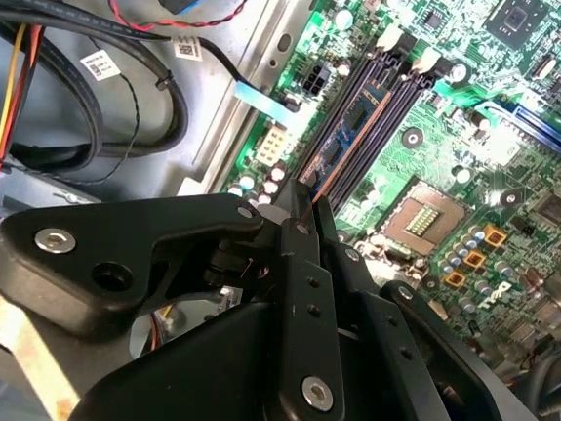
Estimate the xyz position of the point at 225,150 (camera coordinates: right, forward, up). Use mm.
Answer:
(-32, 230, 35)

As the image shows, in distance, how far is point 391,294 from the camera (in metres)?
0.114

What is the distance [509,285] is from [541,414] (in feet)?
0.267

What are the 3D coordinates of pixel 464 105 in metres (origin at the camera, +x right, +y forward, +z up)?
(0.099, 0.205, 0.056)

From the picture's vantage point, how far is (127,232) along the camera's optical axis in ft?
0.259

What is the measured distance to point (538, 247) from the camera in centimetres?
24.7

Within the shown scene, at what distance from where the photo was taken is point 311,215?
0.139 m

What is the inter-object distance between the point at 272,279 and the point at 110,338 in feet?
0.149

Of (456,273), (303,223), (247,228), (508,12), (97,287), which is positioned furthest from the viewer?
(456,273)

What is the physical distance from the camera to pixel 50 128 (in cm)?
22.3

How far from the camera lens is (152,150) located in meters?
0.226

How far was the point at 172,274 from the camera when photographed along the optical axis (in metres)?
0.095

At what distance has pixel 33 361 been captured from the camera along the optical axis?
64 mm

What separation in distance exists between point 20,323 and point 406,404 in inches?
2.66

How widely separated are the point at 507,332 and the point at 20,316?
31.0 centimetres

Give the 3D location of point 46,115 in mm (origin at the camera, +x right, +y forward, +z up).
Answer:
(-132, 220, 54)

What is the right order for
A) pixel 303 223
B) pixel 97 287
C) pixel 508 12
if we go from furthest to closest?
pixel 508 12
pixel 303 223
pixel 97 287

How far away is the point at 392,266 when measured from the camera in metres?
0.247

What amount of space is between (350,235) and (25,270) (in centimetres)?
20.2

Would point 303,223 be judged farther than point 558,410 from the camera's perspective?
No

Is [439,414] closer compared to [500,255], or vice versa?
[439,414]

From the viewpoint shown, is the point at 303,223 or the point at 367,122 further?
the point at 367,122

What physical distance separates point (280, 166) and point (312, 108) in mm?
35
